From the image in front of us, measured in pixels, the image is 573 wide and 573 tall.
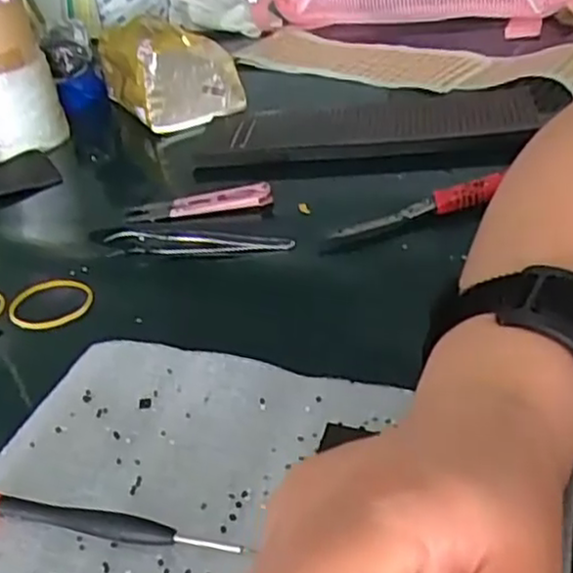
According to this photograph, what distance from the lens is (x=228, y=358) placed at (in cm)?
33.7

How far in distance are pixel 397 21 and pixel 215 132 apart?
27.8 centimetres

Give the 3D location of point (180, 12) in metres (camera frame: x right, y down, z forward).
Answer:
(-0.130, -0.335, 0.879)

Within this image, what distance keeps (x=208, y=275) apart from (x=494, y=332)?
0.23 metres

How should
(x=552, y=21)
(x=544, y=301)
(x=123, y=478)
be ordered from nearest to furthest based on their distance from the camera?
(x=544, y=301), (x=123, y=478), (x=552, y=21)

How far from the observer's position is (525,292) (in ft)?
0.86

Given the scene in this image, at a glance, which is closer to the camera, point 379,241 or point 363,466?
point 363,466

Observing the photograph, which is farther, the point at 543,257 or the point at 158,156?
the point at 158,156

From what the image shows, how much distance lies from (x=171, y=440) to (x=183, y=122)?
37.2 centimetres

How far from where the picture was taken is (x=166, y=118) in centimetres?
60.7

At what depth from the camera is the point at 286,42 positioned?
29.91 inches

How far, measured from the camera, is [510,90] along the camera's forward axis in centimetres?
57.2

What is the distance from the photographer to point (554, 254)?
283mm

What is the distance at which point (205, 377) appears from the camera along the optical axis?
13.08 inches

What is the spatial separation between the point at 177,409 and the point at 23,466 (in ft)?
0.23

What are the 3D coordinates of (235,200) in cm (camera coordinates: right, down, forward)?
(-3.5, -5.8, 48.4)

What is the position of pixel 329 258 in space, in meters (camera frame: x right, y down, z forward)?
(0.025, -0.017, 0.432)

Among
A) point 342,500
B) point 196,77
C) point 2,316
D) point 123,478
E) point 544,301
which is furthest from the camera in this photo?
point 196,77

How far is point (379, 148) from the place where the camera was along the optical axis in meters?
0.52

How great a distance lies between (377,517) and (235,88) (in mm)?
512

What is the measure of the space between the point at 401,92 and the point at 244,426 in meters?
0.39

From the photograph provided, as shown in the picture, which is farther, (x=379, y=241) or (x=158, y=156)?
(x=158, y=156)

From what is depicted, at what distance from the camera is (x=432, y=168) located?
51.8cm
